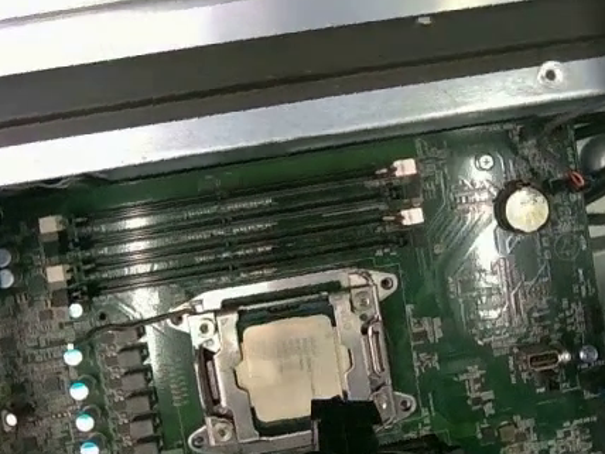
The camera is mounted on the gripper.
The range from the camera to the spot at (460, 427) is 26 centimetres.
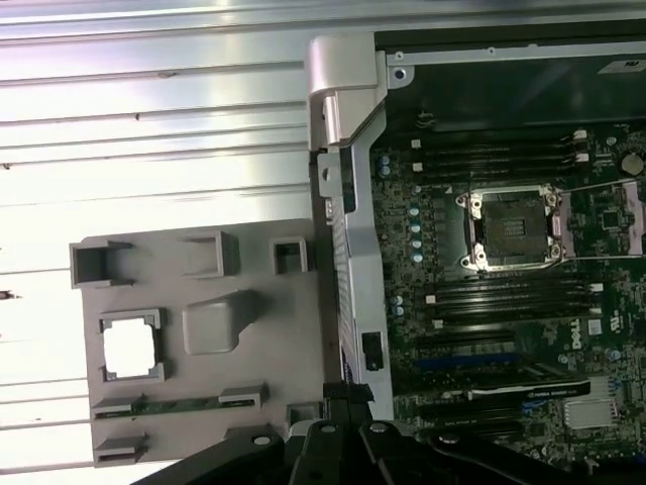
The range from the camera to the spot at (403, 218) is 36 centimetres.
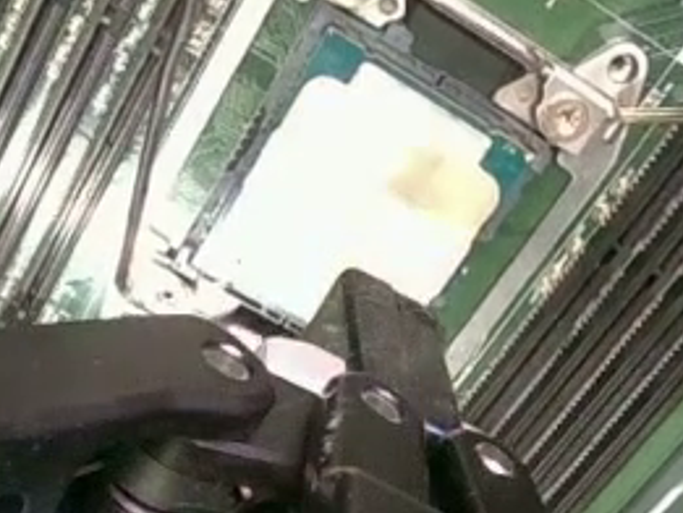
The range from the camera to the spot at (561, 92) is 20 centimetres.
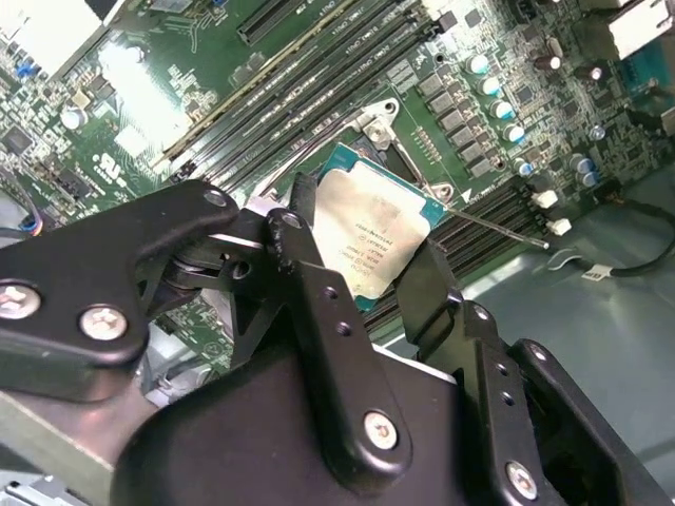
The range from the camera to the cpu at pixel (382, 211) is 14 centimetres.
